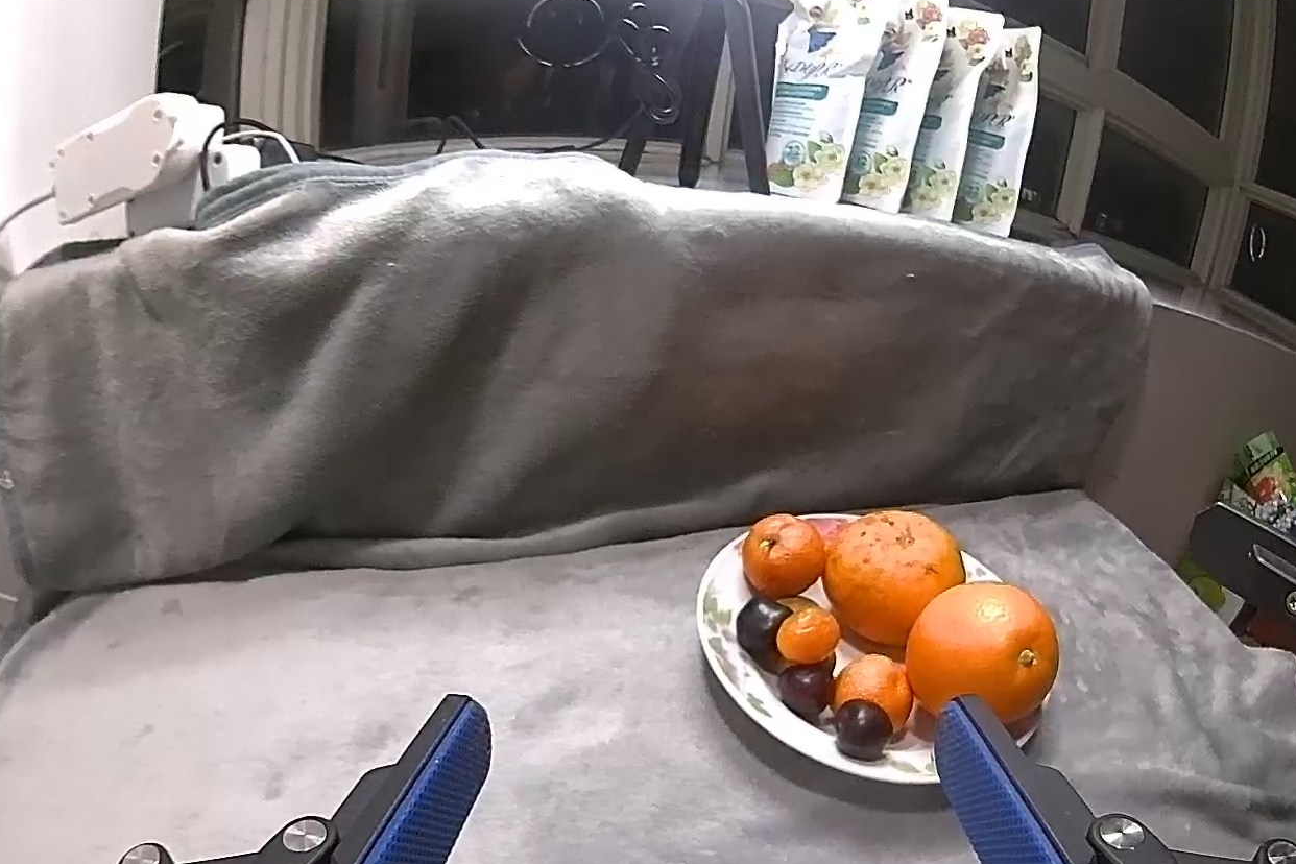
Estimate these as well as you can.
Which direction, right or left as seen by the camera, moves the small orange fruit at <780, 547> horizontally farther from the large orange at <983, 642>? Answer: left
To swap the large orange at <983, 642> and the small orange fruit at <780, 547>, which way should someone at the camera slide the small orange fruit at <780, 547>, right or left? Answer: right
